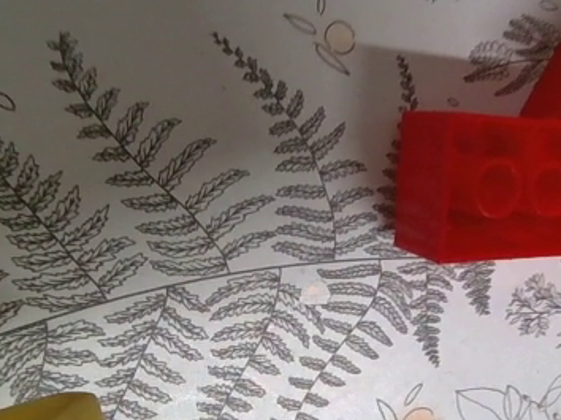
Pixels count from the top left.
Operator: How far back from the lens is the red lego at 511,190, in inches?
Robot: 5.1in.
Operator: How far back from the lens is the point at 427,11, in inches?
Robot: 5.6in.
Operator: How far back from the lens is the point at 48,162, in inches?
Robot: 4.8in.
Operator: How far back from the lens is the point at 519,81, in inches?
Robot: 6.0in.
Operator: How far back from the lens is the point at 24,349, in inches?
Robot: 4.9in.
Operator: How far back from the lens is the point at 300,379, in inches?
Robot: 5.7in.
